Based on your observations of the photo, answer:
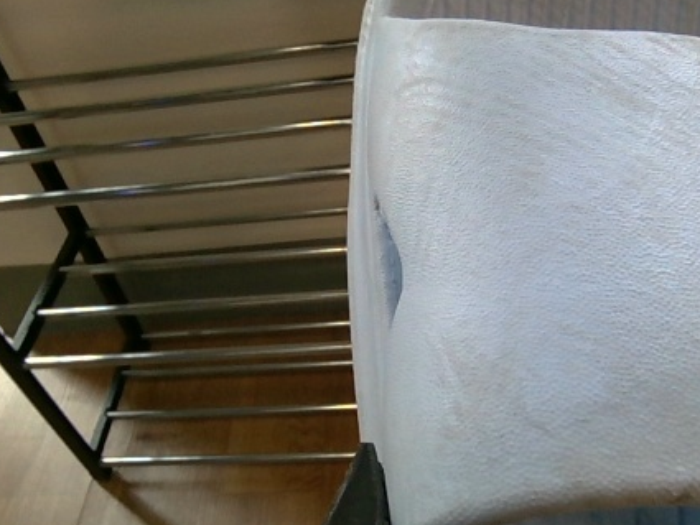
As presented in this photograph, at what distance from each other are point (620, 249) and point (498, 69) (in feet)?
0.12

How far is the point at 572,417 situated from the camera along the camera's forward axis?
0.227 ft

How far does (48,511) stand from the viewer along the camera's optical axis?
2.326ft

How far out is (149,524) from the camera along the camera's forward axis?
679mm

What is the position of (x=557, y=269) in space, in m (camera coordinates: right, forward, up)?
(0.025, 0.080, -0.001)

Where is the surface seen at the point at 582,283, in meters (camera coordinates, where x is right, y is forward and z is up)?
(0.028, 0.078, -0.003)

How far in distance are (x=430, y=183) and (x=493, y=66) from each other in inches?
0.91

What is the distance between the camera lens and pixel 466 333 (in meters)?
0.08

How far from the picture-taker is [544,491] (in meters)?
0.07

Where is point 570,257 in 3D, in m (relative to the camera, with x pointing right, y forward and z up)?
(0.027, 0.080, 0.001)

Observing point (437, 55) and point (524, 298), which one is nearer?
point (524, 298)

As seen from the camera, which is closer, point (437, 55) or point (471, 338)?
point (471, 338)

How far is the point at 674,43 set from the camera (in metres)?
0.11

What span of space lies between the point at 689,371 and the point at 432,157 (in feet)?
0.14

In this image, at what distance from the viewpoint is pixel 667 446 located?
67 mm

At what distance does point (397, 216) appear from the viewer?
0.311 ft

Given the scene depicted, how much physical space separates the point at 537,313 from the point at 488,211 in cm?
1.7

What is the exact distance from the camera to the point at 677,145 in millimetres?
93
